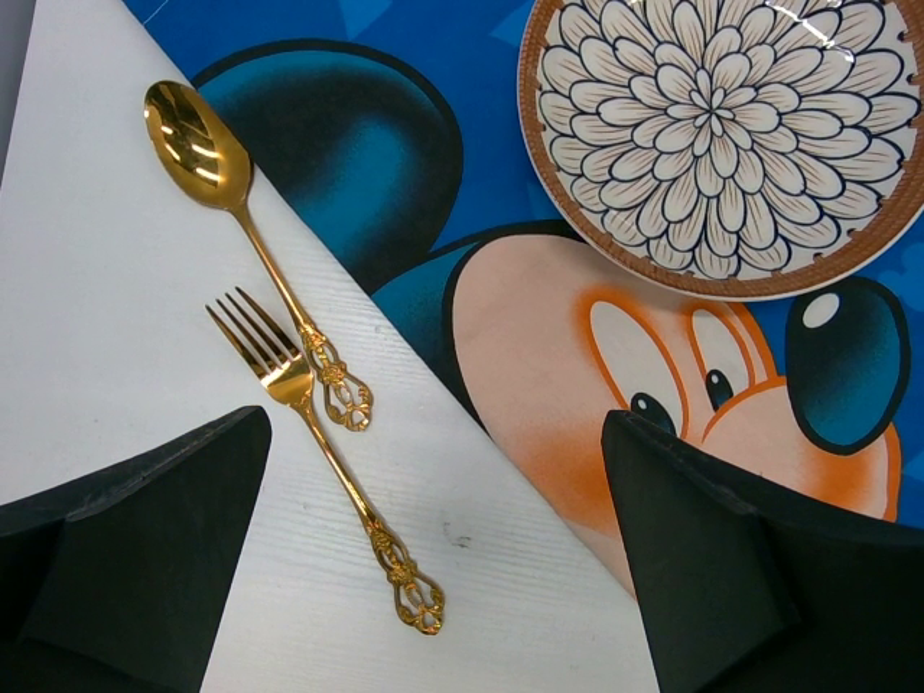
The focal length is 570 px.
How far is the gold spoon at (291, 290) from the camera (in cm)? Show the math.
Actual size: about 19.6 cm
Endpoints: (155, 83), (370, 410)
Size in the image = sqrt((370 - 155)^2 + (410 - 83)^2) = 391 px
Depth = focal length * actual size / size in the image = 570 * 19.6 / 391 = 28.6 cm
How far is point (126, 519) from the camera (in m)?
0.086
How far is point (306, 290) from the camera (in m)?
0.300
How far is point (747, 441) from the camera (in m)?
0.285
